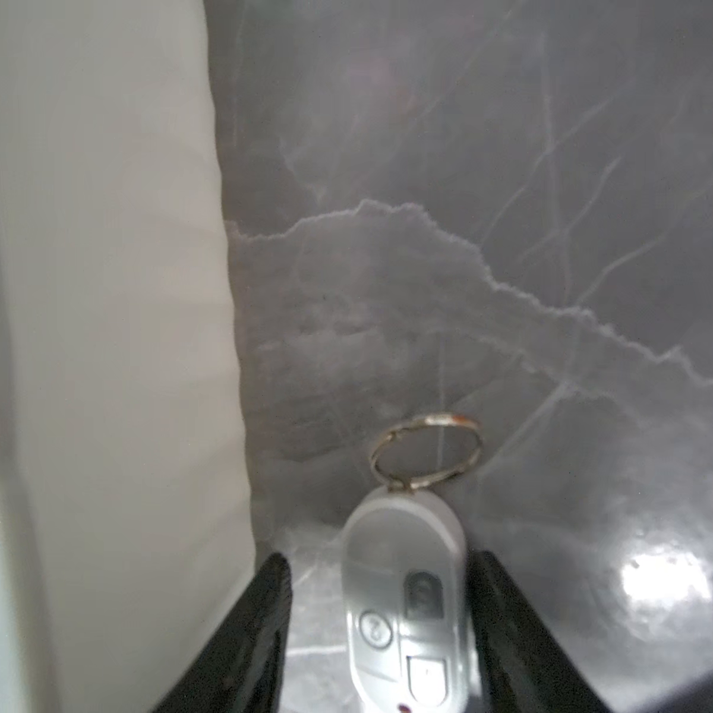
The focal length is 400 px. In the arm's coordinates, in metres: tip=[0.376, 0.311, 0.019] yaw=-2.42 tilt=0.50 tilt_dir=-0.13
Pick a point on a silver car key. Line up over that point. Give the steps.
Silver car key: pixel (403, 617)
Where the gripper would land: (367, 575)
Gap right in the picture ≈ 0.010 m
Gap up in the picture ≈ -0.004 m
Picture right, in the arm's axes = (cos(yaw), sin(yaw)) = (cos(-2.42), sin(-2.42)) = (-0.751, -0.661)
Picture up, in the arm's axes = (-sin(yaw), cos(yaw)) = (0.661, -0.751)
Move = gap right × picture right + gap up × picture up = 0.010 × (-0.751, -0.661) + (-0.004) × (0.661, -0.751) = (-0.010, -0.004) m
Target = tip + move = (0.376, 0.311) + (-0.010, -0.004) = (0.366, 0.307) m
Length of the move = √((-0.010)² + (-0.004)²) = 0.011 m
Lined up already (within 0.02 m)? 0.011 < 0.02, so yes
